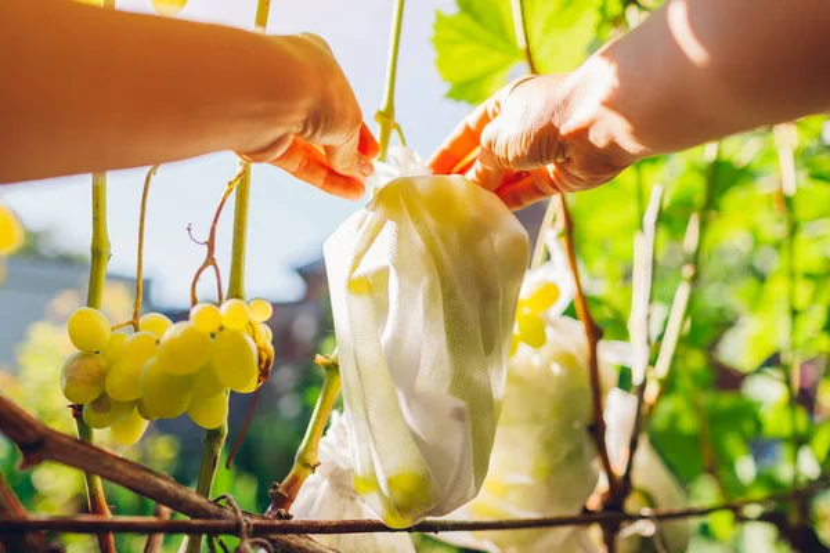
How much distance separates the camera from the white mesh bag at x=423, y=339?
(A) 674 mm
(B) 1689 mm
(C) 1067 mm
(A) 674 mm
Tell me: the surface at x=60, y=130 or the surface at x=659, y=125, which is nearer the camera?
(A) the surface at x=60, y=130
(B) the surface at x=659, y=125
(A) the surface at x=60, y=130
How much distance separates the camera from the green grape bunch at x=166, y=365?
(A) 638 mm
(B) 422 mm
(C) 965 mm
(A) 638 mm
Please report the distance between the lens and the surface at x=555, y=461.
(A) 7534 mm
(B) 3634 mm
(C) 846 mm
(D) 1753 mm
(C) 846 mm
Would you say the surface at x=641, y=104 sits under 1300 mm away from the camera?
(A) Yes
(B) No
(A) Yes
